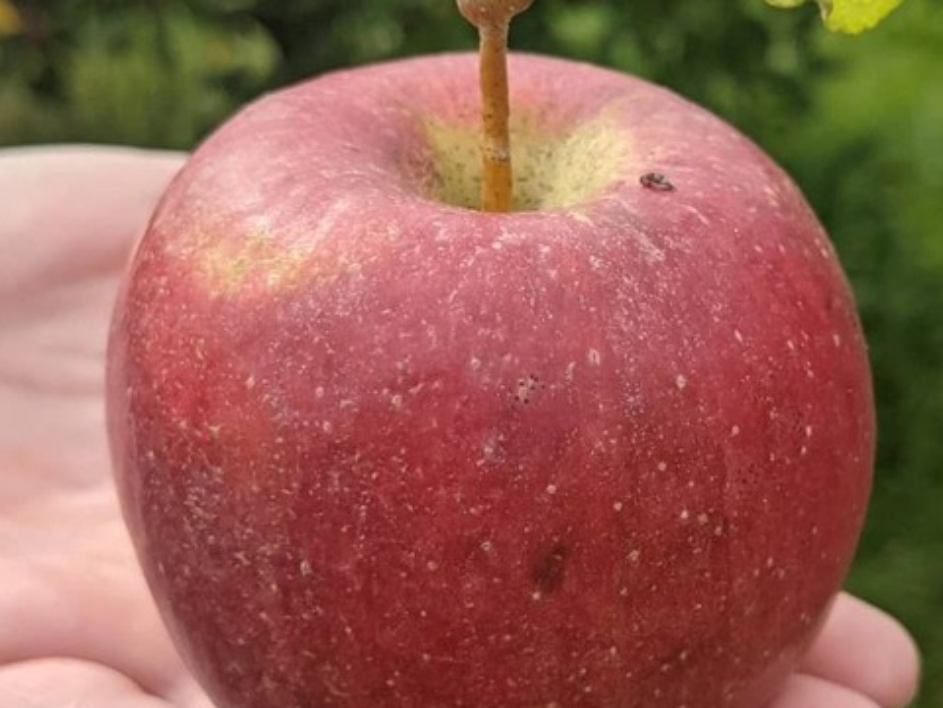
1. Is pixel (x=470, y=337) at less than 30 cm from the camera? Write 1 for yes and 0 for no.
1
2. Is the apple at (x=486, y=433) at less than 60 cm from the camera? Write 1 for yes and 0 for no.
1
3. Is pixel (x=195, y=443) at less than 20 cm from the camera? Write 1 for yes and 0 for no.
0
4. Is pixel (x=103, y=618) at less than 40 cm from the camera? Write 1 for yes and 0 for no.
1
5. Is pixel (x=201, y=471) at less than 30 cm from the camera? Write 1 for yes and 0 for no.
1
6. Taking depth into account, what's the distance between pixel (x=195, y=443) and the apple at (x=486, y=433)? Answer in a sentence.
The vector from pixel (x=195, y=443) to the apple at (x=486, y=433) has a length of 3 cm.
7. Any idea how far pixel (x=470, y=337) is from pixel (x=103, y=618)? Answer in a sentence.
The segment joining pixel (x=470, y=337) and pixel (x=103, y=618) has a length of 8 cm.
